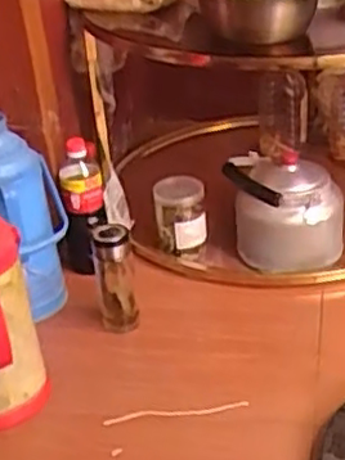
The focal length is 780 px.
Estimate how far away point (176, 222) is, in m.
1.456
